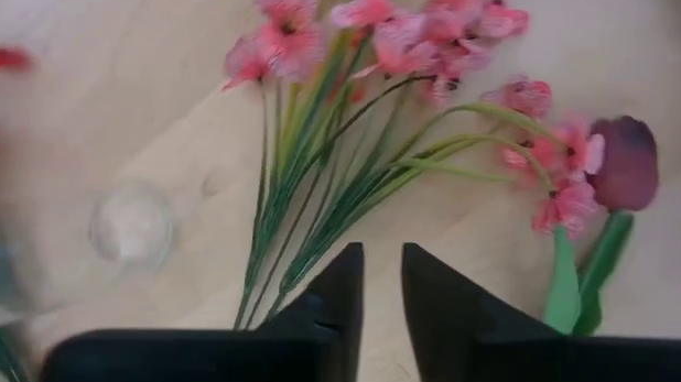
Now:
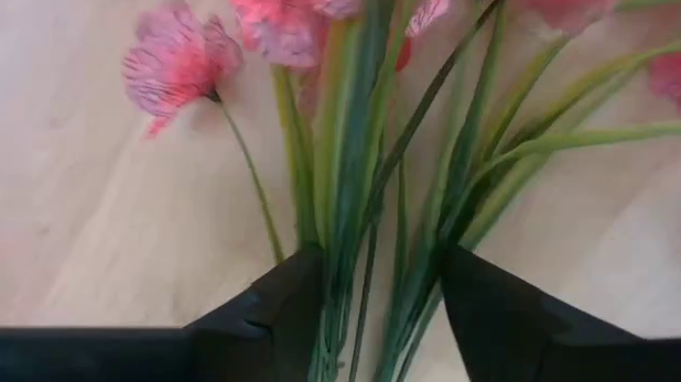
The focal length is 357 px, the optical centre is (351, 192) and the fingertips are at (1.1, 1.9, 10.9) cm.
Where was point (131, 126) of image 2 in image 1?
[218, 81]
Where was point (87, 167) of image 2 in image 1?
[187, 94]
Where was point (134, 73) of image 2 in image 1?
[228, 56]
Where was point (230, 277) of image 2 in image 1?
[238, 178]
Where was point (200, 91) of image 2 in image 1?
[255, 77]
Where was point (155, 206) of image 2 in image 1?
[213, 127]
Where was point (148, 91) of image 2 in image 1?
[231, 68]
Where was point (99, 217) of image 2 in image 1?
[182, 121]
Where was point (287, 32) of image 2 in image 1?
[288, 62]
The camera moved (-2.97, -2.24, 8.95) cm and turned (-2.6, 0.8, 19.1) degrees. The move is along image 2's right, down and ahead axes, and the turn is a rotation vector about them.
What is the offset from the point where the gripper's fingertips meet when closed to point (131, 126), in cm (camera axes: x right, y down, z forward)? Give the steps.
In image 1: (218, 81)
Lens distortion: small
Corrected for the turn = (218, 81) rotated by (2.6, -0.8, -19.1) degrees = (178, 114)
Disparity in x = 178 - 131 = 47 px
Pixels from centre = 178 - 351 = -173 px
Depth = (focal length * move right - pixels from centre * move ahead) / disparity = (357 * (-2.97) - (-173) * 8.95) / 47 = (-1060.29 - (-1548.35)) / 47 = 488.06 / 47 = 10.4 cm
Right of the camera = (x - centre x) * depth / focal length = (131 - 351) * 10.4 / 357 = -6.4 cm
Down from the camera = (y - centre y) * depth / focal length = (126 - 192) * 10.4 / 357 = -1.9 cm
From the fingertips = (right, down, depth) - fingertips = (-6.4, -1.9, 10.4) - (1.1, 1.9, 10.9) = (-7.5, -3.8, -0.5) cm
Is that point where the fingertips would close? no
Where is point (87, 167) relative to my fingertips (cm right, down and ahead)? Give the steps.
In image 1: (187, 94)
Lens distortion: small
Corrected for the turn = (187, 94) rotated by (2.6, -0.8, -19.1) degrees = (153, 137)
Disparity in x = 153 - 87 = 66 px
Pixels from centre = 153 - 351 = -198 px
Depth = (focal length * move right - pixels from centre * move ahead) / disparity = (357 * (-2.97) - (-198) * 8.95) / 66 = (-1060.29 - (-1772.1)) / 66 = 711.81 / 66 = 10.8 cm
Right of the camera = (x - centre x) * depth / focal length = (87 - 351) * 10.8 / 357 = -8.0 cm
Down from the camera = (y - centre y) * depth / focal length = (167 - 192) * 10.8 / 357 = -0.8 cm
From the fingertips = (right, down, depth) - fingertips = (-8.0, -0.8, 10.8) - (1.1, 1.9, 10.9) = (-9.1, -2.7, -0.1) cm
Is that point where the fingertips would close? no
